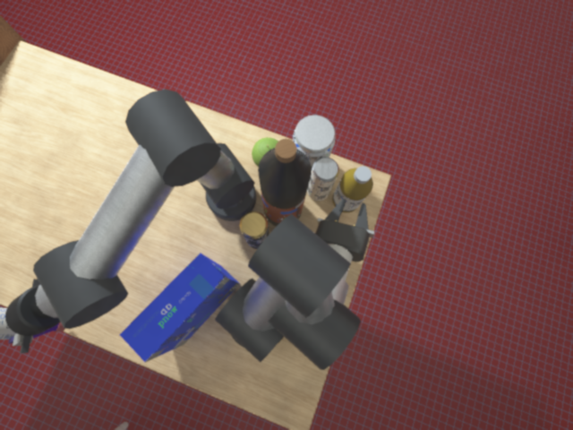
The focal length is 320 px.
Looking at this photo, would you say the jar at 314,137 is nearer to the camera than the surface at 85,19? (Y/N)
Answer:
Y.
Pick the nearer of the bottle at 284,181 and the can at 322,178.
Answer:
The bottle, by the look of it.
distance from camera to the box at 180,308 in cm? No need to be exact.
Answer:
49 centimetres.
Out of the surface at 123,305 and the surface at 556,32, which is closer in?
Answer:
The surface at 123,305, by the look of it.
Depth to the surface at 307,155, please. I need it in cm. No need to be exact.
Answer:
The depth is 64 centimetres.
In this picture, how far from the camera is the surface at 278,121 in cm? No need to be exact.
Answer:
Depth: 187 centimetres.
